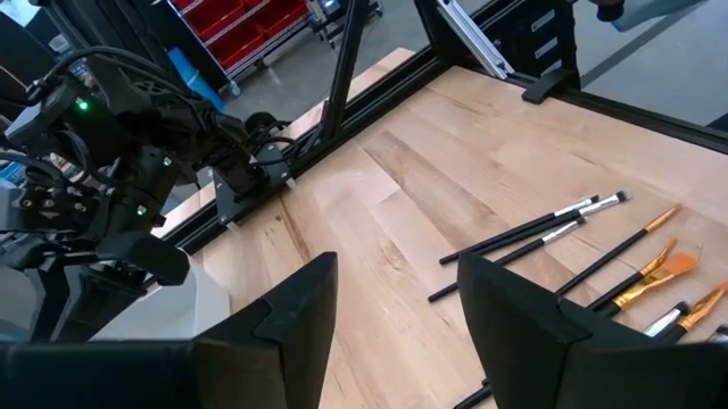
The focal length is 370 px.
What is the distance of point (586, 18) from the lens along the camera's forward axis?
185.9 centimetres

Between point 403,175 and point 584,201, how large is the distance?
19.9 cm

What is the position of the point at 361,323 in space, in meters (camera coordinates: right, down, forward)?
(-0.005, 0.104, 0.331)

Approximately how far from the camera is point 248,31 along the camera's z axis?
3.93 metres

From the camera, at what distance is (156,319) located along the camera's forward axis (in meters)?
0.43

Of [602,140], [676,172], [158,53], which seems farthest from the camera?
[158,53]

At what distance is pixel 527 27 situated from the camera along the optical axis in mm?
565

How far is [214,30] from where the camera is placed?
378.2 cm

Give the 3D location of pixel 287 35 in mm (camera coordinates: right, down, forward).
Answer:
(-893, -1927, 4100)

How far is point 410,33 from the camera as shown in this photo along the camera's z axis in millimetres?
3018

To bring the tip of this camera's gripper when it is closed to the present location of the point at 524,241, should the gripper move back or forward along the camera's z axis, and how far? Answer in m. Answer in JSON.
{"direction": "forward", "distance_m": 0.199}

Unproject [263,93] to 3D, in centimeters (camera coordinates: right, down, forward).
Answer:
(-103.4, -113.9, 366.2)

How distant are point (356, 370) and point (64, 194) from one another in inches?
10.64

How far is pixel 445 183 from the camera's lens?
40.0cm

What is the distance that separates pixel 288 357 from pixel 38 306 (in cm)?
34.2

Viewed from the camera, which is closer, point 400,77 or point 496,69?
point 496,69

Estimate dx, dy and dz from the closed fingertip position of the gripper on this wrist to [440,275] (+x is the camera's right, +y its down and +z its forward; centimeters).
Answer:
(5.5, 4.1, 21.5)

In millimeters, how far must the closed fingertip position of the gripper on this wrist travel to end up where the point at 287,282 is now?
38

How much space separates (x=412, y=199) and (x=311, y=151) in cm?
20.6

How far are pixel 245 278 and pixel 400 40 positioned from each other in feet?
9.81

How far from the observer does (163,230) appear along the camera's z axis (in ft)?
2.08

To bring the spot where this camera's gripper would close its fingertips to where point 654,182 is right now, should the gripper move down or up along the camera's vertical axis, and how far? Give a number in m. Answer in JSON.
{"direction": "up", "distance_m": 0.039}

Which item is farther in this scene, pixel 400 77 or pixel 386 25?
pixel 386 25

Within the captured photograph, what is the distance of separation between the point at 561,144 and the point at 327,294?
1.139ft

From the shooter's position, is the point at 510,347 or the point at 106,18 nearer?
the point at 510,347

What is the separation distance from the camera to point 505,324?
0.08m

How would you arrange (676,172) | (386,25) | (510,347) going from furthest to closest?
(386,25) → (676,172) → (510,347)
